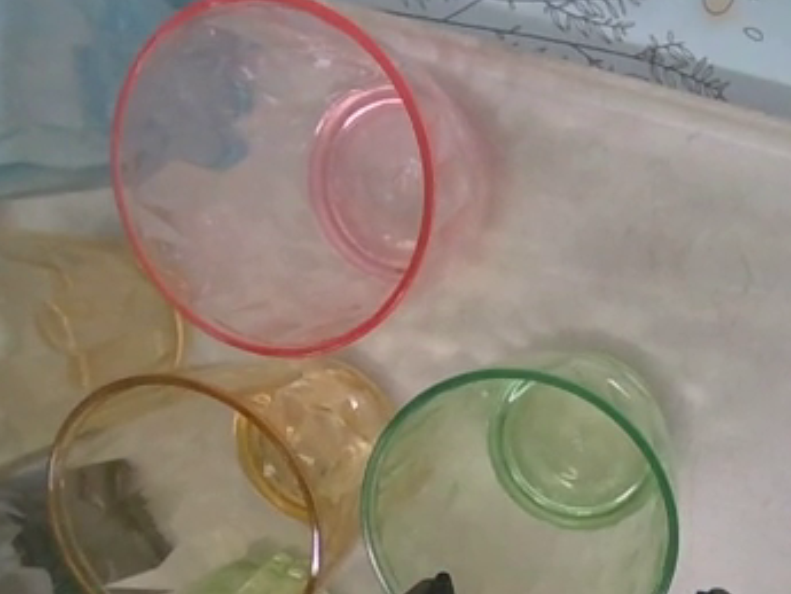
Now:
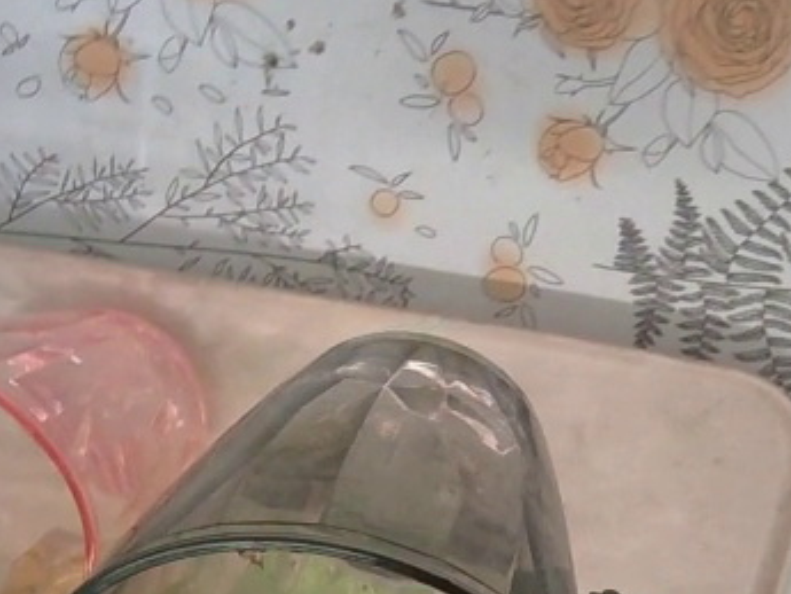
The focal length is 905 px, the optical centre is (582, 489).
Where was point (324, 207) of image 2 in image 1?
[654, 0]
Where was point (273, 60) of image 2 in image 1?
out of view
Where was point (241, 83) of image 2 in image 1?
out of view
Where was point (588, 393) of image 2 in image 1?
out of view
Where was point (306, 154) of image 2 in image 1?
out of view
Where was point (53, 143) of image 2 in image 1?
out of view
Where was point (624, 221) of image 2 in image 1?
out of view
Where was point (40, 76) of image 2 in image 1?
out of view
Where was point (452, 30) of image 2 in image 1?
out of view
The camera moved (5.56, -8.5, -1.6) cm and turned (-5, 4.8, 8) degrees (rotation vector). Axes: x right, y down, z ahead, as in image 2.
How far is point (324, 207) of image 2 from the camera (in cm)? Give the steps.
Same point in image 1: (654, 0)
Lens distortion: small
With the camera's turn undone = (654, 0) rotated by (5, -4.8, -8) degrees = (502, -107)
Disparity in y = -107 − 207 = -314 px
Pixels from centre = -107 − 489 = -596 px
Depth = (focal length × move down − pixels from centre × move ahead) ÷ disparity = (905 × (-8.5) − (-596) × (-1.6)) ÷ (-314) = (-7692.5 − 953.6) ÷ (-314) = -8646.1 ÷ (-314) = 27.5 cm
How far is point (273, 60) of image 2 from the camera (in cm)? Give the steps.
Same point in image 1: out of view, so can't triangulate
Estimated depth ≈ 25.6 cm
